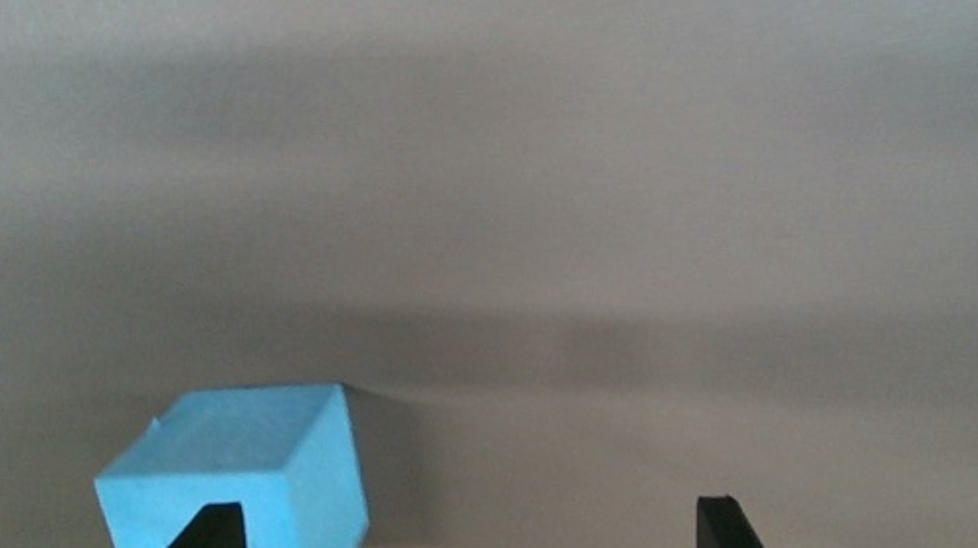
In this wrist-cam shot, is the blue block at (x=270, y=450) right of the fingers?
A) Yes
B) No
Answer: B
